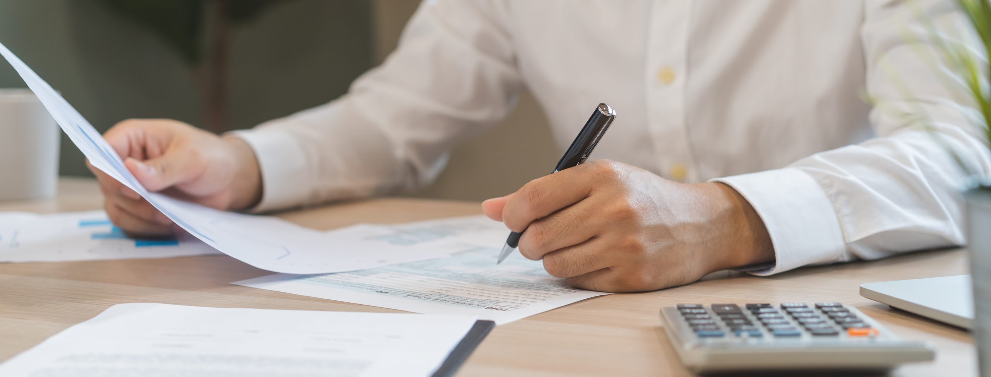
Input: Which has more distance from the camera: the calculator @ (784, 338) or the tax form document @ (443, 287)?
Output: The tax form document.
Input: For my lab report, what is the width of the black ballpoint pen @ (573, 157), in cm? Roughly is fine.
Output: Around 1 cm, I'd say.
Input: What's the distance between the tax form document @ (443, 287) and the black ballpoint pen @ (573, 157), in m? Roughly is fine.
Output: Close to 0.13 m.
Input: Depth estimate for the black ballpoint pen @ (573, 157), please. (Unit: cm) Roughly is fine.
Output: Its depth is about 61 cm.
